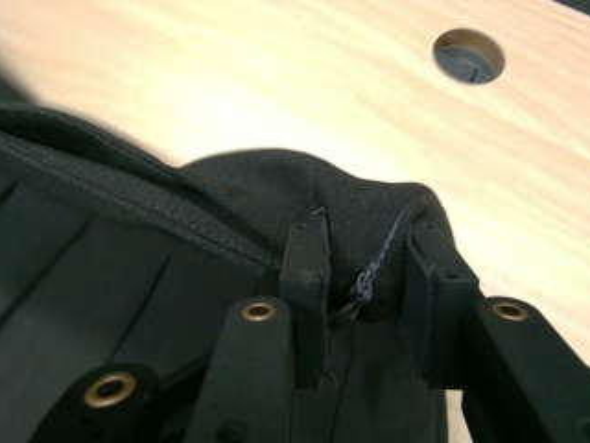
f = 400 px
The distance from the camera to the spot at pixel (478, 303) is three inches.
The spot at pixel (437, 82) is at a depth of ten inches.
Relative to the camera, the spot at pixel (552, 102) sits at a depth of ten inches.
From the camera's viewpoint, the closer of the spot at pixel (181, 329) and the spot at pixel (495, 59) is the spot at pixel (181, 329).
The z-distance from the camera to the spot at pixel (211, 104) is ten inches.
